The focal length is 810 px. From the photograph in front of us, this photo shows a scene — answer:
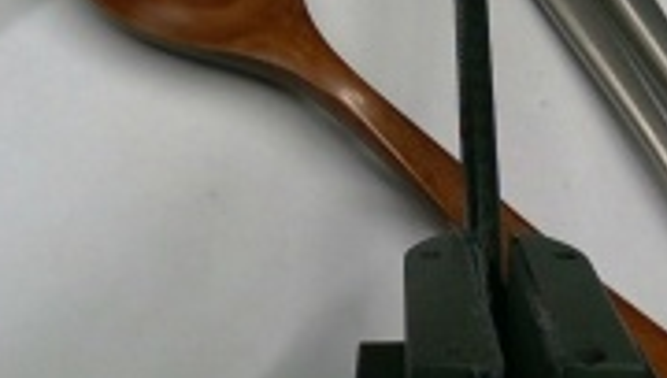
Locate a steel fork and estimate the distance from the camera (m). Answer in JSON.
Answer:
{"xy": [646, 120], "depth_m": 0.163}

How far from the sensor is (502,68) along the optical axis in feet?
0.577

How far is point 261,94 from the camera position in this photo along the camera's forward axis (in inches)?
6.62

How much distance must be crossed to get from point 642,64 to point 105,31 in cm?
11.6

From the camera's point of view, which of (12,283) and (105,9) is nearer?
(12,283)

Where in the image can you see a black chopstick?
[472,9]

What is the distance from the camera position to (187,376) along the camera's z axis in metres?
0.132

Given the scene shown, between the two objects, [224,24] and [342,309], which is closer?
[342,309]

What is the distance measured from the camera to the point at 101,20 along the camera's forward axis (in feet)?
0.586

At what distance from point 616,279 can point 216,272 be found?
73 mm

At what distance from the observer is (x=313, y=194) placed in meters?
0.154

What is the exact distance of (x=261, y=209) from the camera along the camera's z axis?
0.497ft

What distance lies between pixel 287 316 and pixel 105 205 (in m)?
0.040

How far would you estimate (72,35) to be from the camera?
176mm

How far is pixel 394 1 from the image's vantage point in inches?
7.36

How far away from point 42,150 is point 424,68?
0.078 m

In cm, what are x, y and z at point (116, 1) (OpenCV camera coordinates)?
(-4.2, -3.7, 16.7)

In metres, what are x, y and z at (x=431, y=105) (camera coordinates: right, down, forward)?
(0.021, -0.017, 0.169)

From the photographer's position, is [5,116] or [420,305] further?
[5,116]
